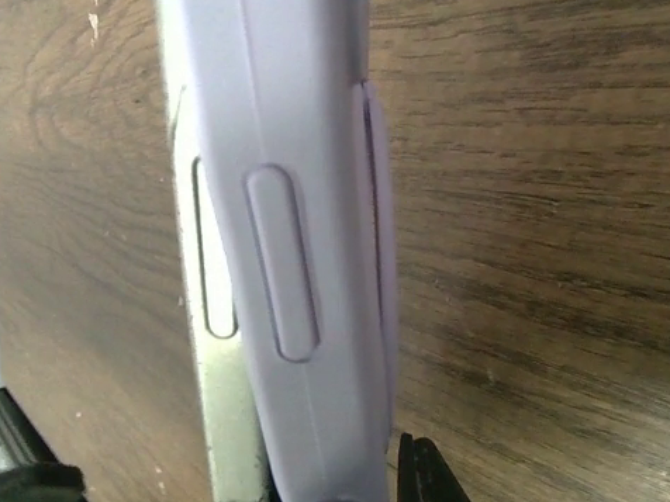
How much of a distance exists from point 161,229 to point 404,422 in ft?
0.536

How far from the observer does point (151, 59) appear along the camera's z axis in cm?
25.8

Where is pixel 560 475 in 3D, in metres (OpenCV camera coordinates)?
(0.051, 0.051, 0.119)

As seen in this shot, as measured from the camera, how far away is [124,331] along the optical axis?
12.59 inches

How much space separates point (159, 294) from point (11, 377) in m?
0.404

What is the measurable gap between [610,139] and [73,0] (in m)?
0.325

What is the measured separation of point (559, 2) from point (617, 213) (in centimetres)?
4.5

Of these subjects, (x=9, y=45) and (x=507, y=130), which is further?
(x=9, y=45)

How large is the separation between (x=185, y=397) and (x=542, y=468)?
0.617ft

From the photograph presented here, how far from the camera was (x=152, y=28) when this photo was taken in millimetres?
255

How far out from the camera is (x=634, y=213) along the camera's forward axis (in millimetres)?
103

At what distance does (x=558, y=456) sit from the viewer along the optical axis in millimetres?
119

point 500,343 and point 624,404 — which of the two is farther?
point 500,343

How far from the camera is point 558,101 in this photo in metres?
0.113

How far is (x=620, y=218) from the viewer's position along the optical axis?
0.105 m

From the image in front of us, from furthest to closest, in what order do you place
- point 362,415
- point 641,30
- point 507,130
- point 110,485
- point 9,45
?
point 9,45 > point 110,485 > point 507,130 > point 641,30 > point 362,415

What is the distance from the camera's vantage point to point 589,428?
0.113m

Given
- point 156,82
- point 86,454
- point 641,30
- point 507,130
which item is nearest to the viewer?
point 641,30

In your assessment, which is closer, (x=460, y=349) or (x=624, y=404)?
(x=624, y=404)

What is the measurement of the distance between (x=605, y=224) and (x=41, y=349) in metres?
0.478

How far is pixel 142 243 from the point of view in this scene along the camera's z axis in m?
0.286

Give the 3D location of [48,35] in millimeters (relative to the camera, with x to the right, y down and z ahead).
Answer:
(-185, -139, 371)

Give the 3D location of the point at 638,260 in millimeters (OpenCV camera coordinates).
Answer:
(59, 2, 103)
